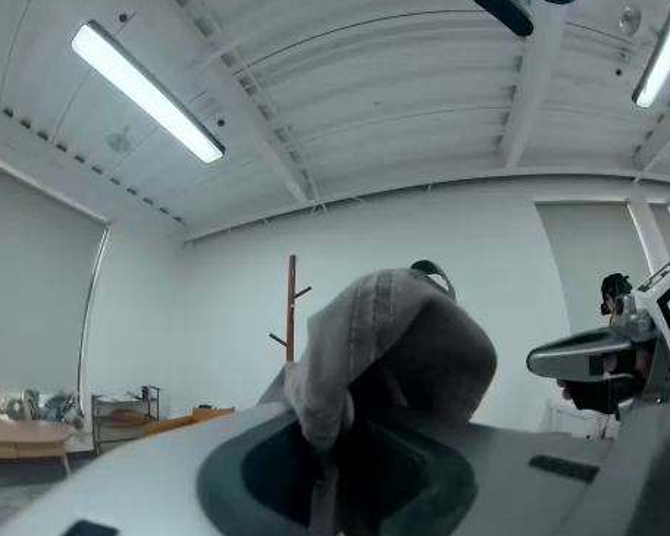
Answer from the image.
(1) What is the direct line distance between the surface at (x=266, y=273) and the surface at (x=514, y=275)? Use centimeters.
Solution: It comes to 229 cm.
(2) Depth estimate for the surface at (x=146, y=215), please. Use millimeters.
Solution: 2174 mm, roughly.
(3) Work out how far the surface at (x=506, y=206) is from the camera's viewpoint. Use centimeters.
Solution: 179 cm or so.
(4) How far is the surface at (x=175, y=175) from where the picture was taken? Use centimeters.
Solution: Depth: 187 cm.
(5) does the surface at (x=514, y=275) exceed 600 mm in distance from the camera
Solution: Yep.
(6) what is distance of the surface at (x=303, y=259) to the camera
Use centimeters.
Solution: I'd estimate 217 cm.
